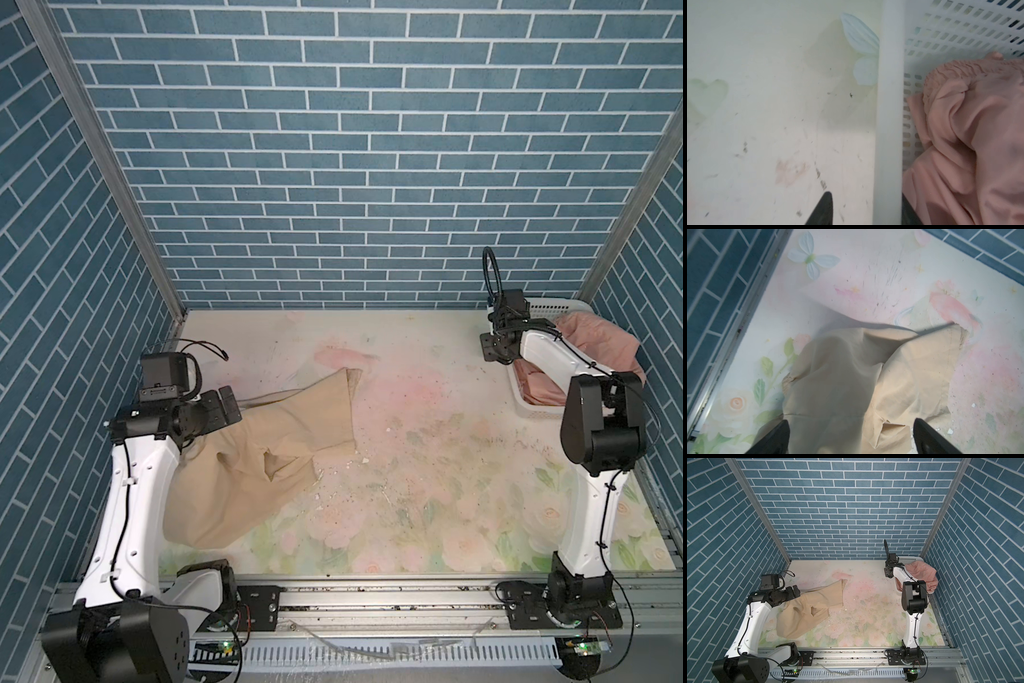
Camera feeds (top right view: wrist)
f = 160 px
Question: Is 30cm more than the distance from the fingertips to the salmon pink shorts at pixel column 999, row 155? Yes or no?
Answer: Yes.

